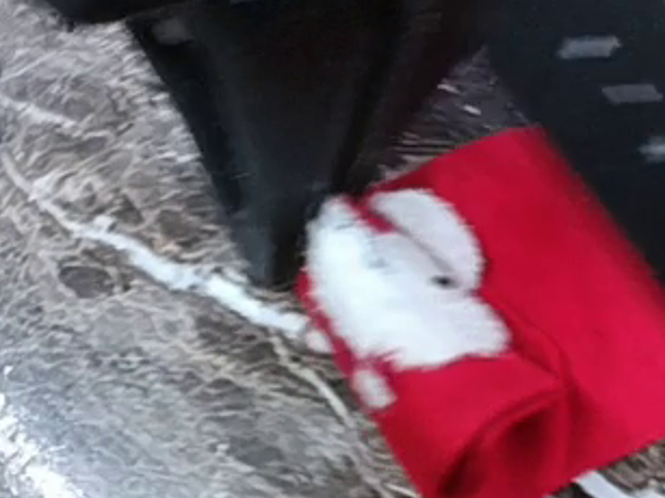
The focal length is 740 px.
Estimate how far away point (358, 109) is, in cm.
10.8
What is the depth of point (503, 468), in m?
0.12
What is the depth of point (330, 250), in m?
0.12
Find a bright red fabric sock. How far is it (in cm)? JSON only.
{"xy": [486, 321], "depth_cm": 12.0}
